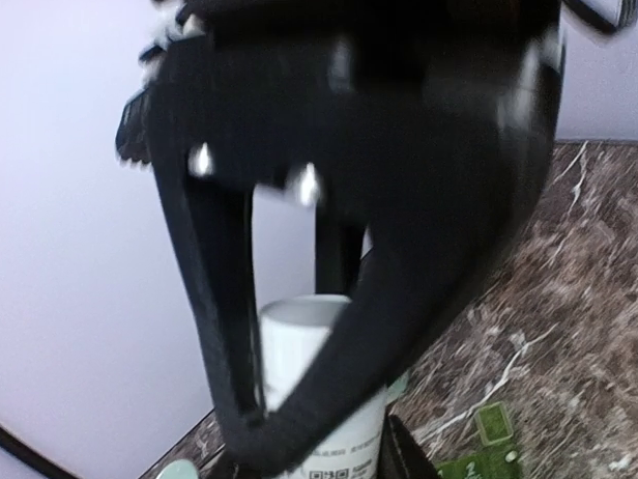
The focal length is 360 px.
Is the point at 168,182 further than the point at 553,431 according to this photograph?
No

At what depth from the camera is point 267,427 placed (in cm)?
6.4

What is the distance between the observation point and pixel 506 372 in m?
0.324

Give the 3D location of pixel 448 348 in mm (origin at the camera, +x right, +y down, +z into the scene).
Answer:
(158, 132, 399)

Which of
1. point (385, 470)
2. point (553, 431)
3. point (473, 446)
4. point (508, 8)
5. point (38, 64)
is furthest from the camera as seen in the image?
point (38, 64)

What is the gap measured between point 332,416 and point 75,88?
0.612 metres

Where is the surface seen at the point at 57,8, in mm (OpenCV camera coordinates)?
(-432, -387, 391)

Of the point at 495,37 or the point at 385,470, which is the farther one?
the point at 385,470

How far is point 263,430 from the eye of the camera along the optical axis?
65 mm

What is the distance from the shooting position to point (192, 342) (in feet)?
1.933

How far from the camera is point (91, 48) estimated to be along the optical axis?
1.435ft

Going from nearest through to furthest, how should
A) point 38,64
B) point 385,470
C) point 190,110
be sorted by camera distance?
point 190,110 → point 385,470 → point 38,64

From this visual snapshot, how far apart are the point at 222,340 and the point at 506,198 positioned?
0.182 feet

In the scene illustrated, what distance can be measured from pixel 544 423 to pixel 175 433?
639 millimetres

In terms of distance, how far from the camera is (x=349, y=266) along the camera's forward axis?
108mm

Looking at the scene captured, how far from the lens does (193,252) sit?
62mm

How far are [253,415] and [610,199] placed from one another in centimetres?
52.6

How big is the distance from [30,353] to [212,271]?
0.658 m

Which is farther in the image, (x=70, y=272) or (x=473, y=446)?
(x=70, y=272)

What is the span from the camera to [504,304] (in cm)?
39.1

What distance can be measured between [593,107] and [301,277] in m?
0.640

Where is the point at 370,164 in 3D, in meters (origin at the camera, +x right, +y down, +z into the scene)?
(0.006, -0.008, 0.039)

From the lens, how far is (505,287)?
16.05 inches
